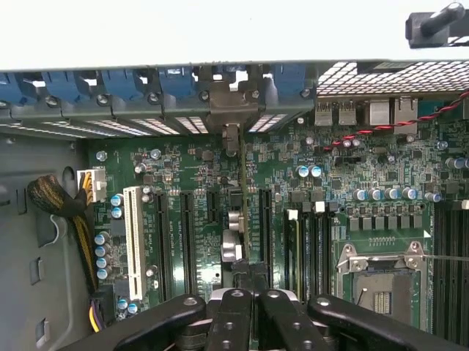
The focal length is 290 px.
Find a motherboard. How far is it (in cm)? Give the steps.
Location: (339, 219)
Edges: (94, 223), (445, 221)
Size in pixels = sqrt((445 - 94)^2 + (223 - 221)^2) = 351 px
Real size ≈ 28.0 cm
Distance from the camera = focal length * real size / size in pixels = 290 * 28.0 / 351 = 23.1 cm
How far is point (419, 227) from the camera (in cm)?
23.4
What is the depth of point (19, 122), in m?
0.125
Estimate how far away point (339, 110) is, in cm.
21.0
